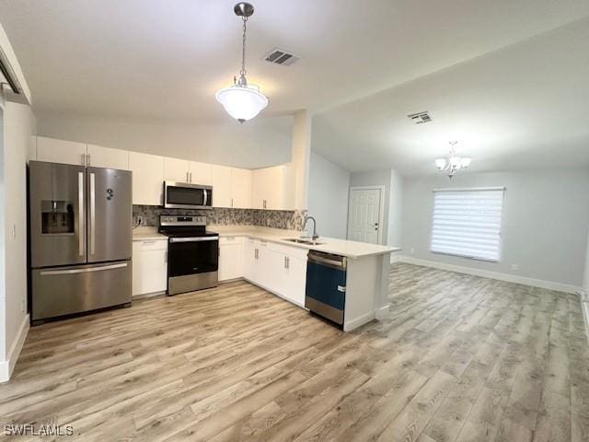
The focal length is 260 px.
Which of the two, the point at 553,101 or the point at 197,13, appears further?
the point at 553,101

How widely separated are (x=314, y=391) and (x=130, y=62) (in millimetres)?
3107

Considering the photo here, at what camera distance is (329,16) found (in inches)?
72.4

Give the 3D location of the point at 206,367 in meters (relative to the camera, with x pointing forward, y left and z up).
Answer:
(2.17, 0.73, -1.23)

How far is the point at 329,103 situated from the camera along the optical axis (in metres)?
3.68

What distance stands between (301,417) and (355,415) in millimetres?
365

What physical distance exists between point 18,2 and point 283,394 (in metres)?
3.01

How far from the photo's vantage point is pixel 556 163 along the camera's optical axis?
4.80m

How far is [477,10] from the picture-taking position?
1828 millimetres

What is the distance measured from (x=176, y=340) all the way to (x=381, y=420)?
1.95 m

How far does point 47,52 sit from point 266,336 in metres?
3.09

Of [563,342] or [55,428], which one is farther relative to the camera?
[563,342]

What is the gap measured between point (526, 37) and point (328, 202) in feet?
16.4

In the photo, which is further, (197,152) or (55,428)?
(197,152)

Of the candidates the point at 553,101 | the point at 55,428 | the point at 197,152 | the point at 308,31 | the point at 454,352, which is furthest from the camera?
the point at 197,152

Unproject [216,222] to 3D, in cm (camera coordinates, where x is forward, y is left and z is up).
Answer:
(493, 148, -3)

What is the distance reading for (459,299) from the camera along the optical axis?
4.18 meters

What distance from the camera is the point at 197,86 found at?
2.83 metres

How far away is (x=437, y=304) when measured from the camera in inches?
154

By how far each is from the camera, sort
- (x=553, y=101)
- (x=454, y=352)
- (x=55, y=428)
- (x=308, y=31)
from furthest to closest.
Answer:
(x=553, y=101) → (x=454, y=352) → (x=308, y=31) → (x=55, y=428)

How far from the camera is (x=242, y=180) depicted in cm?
483

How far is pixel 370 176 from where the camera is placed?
7.06m

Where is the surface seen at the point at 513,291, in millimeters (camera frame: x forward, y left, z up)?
(4758, -4024, -1291)
